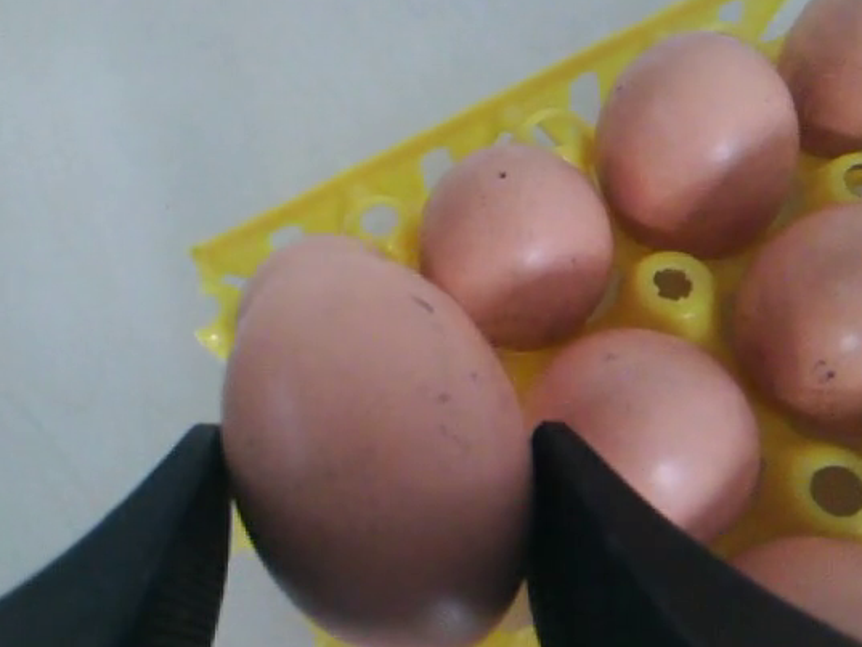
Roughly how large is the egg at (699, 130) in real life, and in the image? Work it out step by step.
Physical size ≈ 4.6 cm
Edges: (676, 249), (718, 35)
Size in pixels = √((718 − 676)² + (249 − 35)²) = 218 px
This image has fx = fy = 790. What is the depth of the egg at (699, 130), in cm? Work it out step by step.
Depth = focal length × physical size ÷ size in pixels = 790 × 4.6 ÷ 218 = 16.7 cm
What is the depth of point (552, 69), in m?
0.214
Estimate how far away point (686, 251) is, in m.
0.176
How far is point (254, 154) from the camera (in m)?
0.269
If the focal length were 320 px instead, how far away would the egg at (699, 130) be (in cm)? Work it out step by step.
Depth = focal length × physical size ÷ size in pixels = 320 × 4.6 ÷ 218 = 6.8 cm
